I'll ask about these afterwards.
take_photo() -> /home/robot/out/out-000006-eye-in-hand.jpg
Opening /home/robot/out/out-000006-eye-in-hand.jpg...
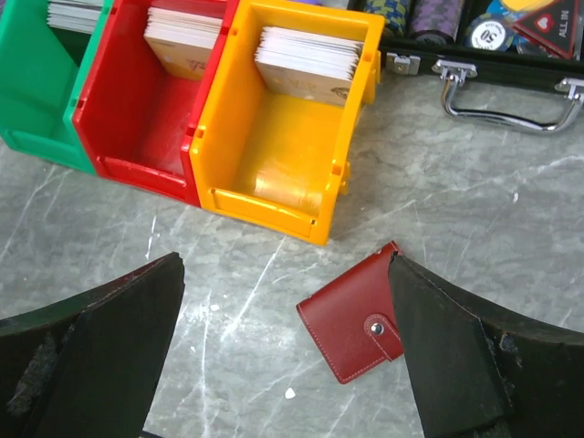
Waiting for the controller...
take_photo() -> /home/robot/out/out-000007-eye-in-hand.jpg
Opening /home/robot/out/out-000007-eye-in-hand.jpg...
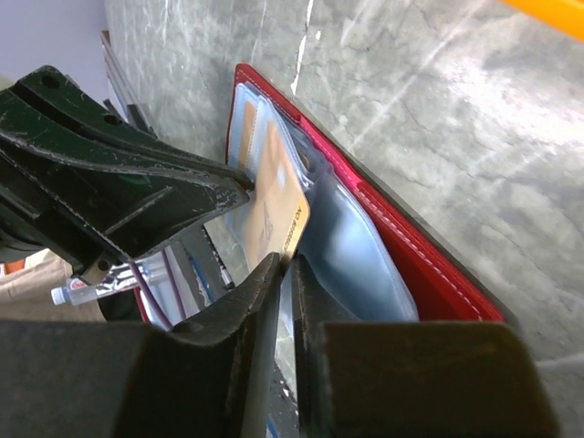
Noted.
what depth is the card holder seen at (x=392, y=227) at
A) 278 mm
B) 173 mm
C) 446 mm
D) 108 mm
D
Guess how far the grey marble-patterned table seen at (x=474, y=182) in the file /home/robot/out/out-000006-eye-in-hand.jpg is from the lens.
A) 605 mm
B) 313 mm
B
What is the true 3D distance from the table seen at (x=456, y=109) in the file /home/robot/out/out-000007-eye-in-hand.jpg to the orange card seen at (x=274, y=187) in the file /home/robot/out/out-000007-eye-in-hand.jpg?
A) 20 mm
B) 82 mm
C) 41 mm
B
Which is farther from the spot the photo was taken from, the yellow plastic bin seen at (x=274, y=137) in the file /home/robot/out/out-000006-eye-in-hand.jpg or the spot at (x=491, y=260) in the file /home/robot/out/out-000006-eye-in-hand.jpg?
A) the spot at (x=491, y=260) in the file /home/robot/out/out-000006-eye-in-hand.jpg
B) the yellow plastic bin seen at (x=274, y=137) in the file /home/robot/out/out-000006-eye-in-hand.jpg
B
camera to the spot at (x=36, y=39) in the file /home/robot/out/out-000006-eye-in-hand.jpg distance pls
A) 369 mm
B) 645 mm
A
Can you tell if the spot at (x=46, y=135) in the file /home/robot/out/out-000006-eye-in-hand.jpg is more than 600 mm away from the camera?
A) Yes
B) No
B
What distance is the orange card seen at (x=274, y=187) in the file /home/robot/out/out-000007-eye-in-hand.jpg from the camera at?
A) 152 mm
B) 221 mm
A
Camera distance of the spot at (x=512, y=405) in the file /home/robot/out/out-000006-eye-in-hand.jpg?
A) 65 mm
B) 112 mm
A
